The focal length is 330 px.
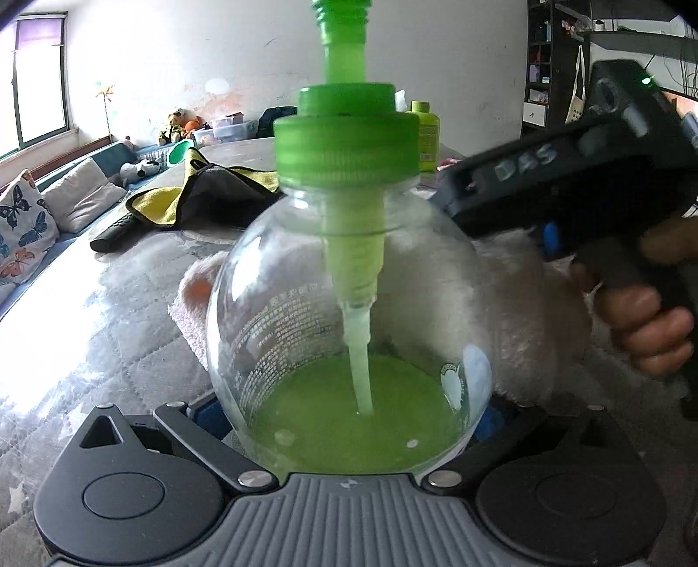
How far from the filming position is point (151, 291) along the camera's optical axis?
0.234 metres

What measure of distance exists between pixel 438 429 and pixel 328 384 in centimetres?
3.2

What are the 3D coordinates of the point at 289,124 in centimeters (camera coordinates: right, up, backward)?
(-1.3, 4.1, -6.3)

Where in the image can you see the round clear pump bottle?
[349, 332]

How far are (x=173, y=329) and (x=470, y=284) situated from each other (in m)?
0.192

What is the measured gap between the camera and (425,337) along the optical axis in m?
0.076

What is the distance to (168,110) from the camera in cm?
200.3

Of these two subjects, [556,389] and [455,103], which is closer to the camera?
[556,389]

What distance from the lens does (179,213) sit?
0.321 metres

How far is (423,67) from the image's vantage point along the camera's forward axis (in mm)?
1928

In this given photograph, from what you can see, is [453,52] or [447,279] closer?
[447,279]

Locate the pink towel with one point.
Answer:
(519,314)

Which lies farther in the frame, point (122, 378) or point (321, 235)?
point (122, 378)

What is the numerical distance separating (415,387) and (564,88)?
2828 millimetres

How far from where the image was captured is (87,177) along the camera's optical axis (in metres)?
1.432

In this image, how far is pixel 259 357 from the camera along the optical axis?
0.079 meters

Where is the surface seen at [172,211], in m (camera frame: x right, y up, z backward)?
(-0.222, 0.119, -0.349)

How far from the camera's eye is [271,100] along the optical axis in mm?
2083

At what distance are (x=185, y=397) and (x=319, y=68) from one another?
257.4 cm
